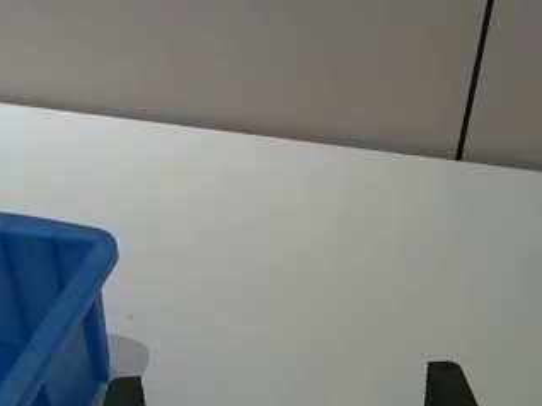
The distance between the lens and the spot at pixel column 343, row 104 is 501 mm.
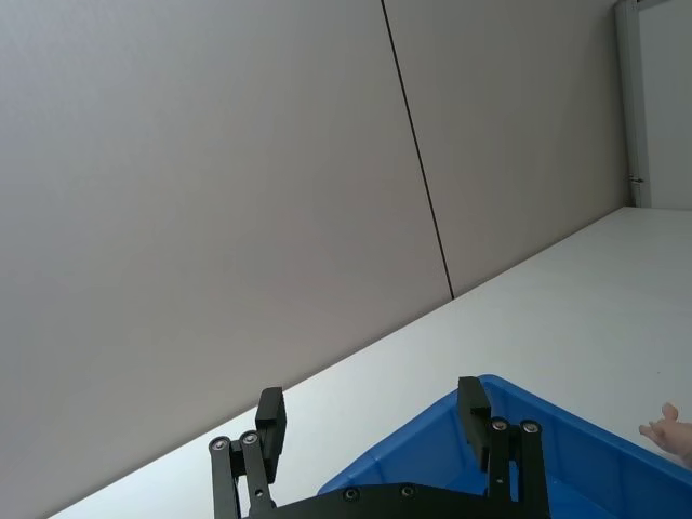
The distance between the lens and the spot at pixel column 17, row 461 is 424 mm.
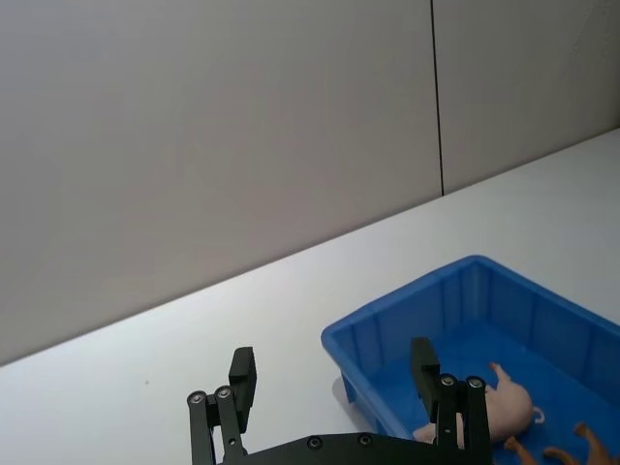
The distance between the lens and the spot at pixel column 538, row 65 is 624 mm.
